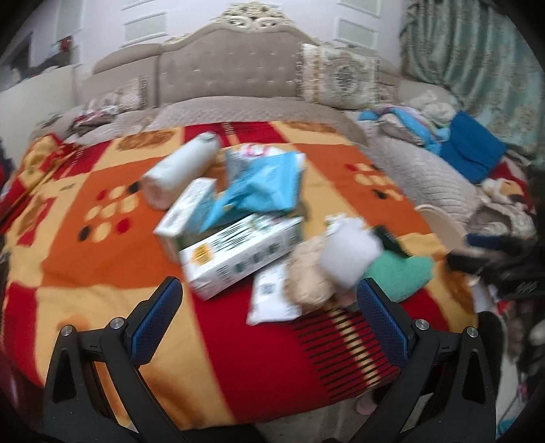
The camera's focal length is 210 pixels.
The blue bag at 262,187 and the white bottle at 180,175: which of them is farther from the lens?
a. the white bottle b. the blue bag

a.

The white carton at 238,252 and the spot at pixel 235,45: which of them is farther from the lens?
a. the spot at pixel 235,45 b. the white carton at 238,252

a.

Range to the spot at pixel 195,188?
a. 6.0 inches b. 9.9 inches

b.

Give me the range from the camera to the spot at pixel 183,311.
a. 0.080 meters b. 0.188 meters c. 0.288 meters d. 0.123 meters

b.

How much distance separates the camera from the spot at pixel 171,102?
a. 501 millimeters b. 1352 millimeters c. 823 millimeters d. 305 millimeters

b.

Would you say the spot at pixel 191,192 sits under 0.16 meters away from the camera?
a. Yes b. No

b.

